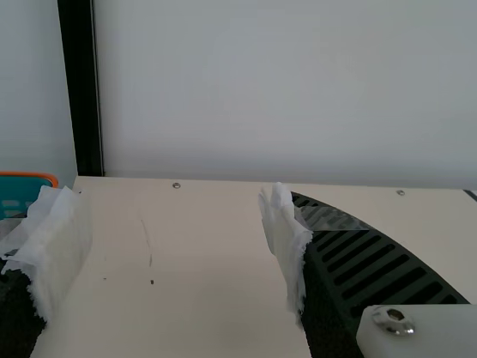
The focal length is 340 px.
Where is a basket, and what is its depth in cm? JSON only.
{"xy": [4, 191], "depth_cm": 48.9}
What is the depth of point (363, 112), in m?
0.60
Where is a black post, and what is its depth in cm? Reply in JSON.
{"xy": [81, 85], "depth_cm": 49.1}
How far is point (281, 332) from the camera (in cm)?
39.9
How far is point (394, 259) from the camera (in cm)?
8.7
